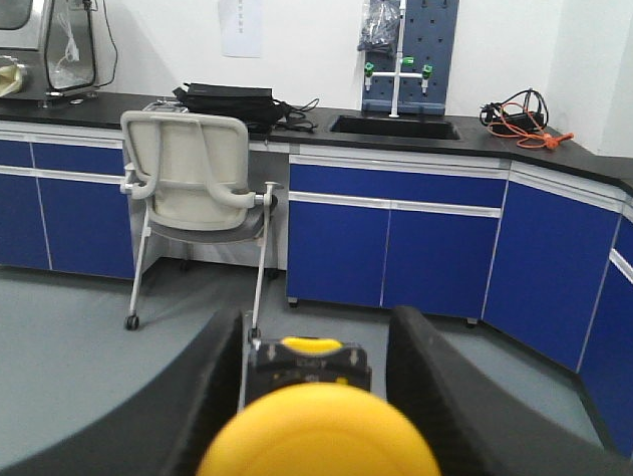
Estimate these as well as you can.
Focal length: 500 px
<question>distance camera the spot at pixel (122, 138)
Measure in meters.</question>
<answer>1.949 m.</answer>
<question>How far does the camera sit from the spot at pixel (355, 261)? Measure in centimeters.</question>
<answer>Somewhere near 201.6 cm.</answer>
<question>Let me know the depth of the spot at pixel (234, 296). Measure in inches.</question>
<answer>About 89.2 in.</answer>
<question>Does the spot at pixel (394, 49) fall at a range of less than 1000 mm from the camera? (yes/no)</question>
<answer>No</answer>
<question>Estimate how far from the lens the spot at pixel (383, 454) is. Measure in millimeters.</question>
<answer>That's 76 mm.</answer>
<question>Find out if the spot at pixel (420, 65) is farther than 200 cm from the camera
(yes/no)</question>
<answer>Yes</answer>
